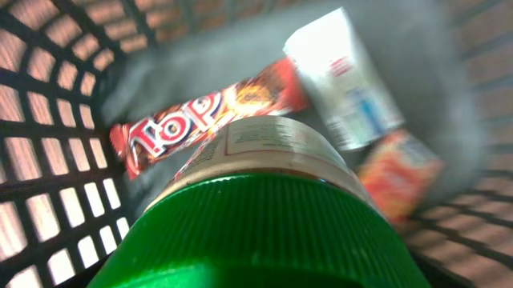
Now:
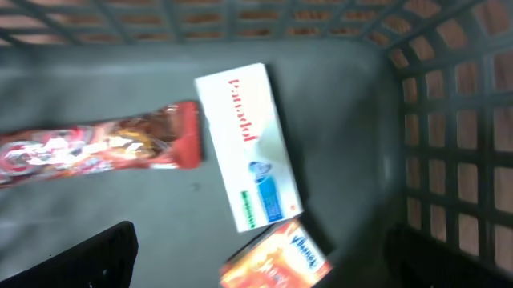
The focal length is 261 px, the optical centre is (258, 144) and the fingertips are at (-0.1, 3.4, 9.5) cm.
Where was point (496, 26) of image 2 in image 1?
out of view
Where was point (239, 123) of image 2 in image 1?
[329, 64]
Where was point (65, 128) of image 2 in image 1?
[201, 97]
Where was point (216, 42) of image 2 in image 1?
[292, 9]
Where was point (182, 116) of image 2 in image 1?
[286, 68]
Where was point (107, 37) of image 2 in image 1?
[219, 20]
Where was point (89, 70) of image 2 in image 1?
[201, 53]
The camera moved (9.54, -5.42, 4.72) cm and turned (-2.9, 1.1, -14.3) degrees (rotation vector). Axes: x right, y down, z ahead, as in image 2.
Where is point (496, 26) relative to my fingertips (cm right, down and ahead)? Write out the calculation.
Match in image 1: out of view, so can't triangulate
Depth ≈ 14.4 cm
Right of the camera ≈ 13.3 cm
Down from the camera ≈ -6.6 cm
Offset = (right, down, depth) - fingertips = (13.3, -6.6, 14.4) - (-0.1, 3.4, 9.5) = (13.4, -10.0, 4.9) cm
Between the fingers? no
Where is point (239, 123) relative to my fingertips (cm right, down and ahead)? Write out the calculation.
Match in image 1: (329, 64)
Lens distortion: small
Without the rotation = (329, 64) rotated by (2.9, -1.1, 14.3) degrees = (344, 70)
Parallax in x = 344 - 239 = 105 px
Pixels from centre = 344 - 258 = 86 px
Depth = (focal length × move right - pixels from centre × move ahead) / parallax = (261 × 9.54 - 86 × 4.72) / 105 = (2489.94 - 405.92) / 105 = 2084.02 / 105 = 19.8 cm
Right of the camera = (x - centre x) × depth / focal length = (239 - 258) × 19.8 / 261 = -1.4 cm
Down from the camera = (y - centre y) × depth / focal length = (123 - 144) × 19.8 / 261 = -1.6 cm
Offset = (right, down, depth) - fingertips = (-1.4, -1.6, 19.8) - (-0.1, 3.4, 9.5) = (-1.3, -5.0, 10.3) cm
Between the fingers? no
